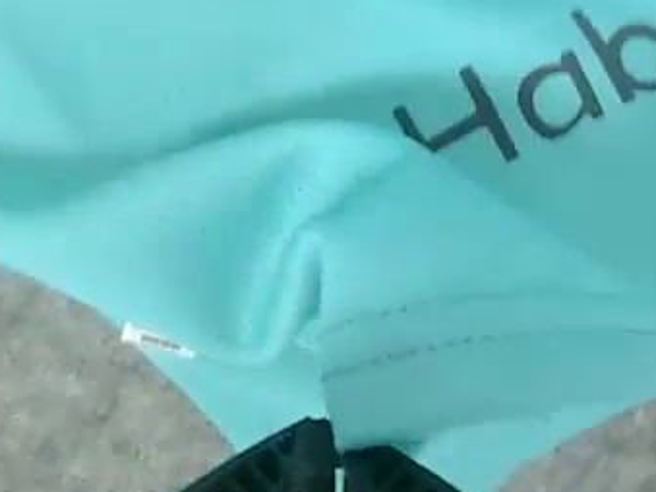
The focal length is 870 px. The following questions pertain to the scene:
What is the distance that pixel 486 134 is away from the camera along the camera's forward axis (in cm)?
14.6

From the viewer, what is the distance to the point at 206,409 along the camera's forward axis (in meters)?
0.178

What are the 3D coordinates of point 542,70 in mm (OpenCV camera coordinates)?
(35, -29, 144)

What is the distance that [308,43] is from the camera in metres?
0.149

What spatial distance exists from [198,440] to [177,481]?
0.51 inches

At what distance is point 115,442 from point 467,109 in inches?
4.61

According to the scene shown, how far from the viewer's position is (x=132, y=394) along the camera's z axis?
20.1 centimetres

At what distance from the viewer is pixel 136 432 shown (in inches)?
8.07

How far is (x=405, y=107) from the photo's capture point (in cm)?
14.8

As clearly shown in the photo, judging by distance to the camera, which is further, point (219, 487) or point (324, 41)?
point (324, 41)

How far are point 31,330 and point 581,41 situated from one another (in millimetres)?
131

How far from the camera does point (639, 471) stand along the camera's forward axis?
20.0 centimetres

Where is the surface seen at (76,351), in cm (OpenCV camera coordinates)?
(-5.6, 2.4, 19.9)

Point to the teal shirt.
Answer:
(395, 130)

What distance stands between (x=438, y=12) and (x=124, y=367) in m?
0.106

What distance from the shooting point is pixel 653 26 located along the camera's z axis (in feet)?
0.456

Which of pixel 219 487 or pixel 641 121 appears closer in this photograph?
pixel 219 487
